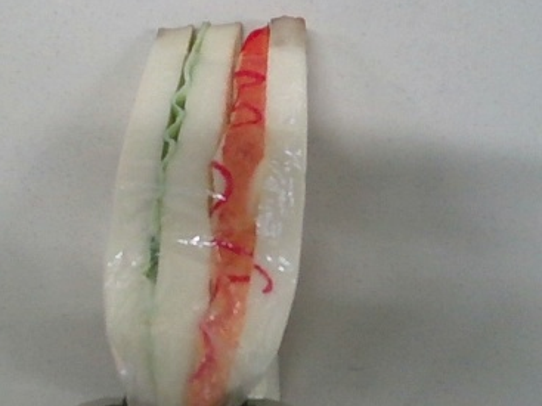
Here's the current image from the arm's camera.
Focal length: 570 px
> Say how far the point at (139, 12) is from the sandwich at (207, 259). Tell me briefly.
101 millimeters or so.
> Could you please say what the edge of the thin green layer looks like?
The green layer has a wavy, ruffled edge.
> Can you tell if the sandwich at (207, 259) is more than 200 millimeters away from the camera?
No
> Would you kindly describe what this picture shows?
A sandwich with green and orange-red fillings between pale slices of bread, in clear wrapping, is seen against a plain light grey surface.
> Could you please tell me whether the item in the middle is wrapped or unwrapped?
It is wrapped in clear, shiny plastic.
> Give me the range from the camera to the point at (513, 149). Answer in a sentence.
It's about 198 millimeters away.
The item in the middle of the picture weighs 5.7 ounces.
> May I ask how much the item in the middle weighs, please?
It weighs 5.7 ounces.
